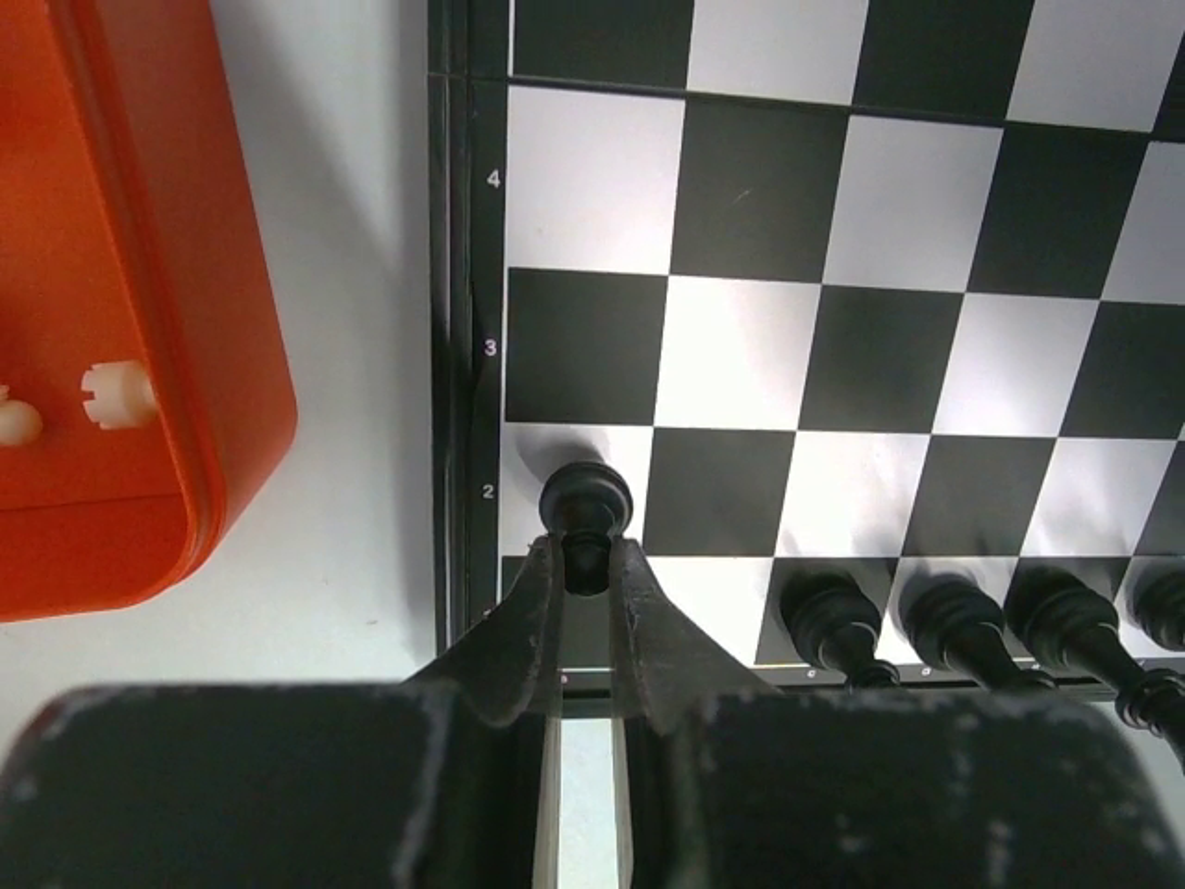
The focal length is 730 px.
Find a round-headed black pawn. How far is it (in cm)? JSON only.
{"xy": [1158, 602], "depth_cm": 20.5}
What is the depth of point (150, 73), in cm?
12.0
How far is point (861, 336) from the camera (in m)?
0.169
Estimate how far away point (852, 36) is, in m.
0.145
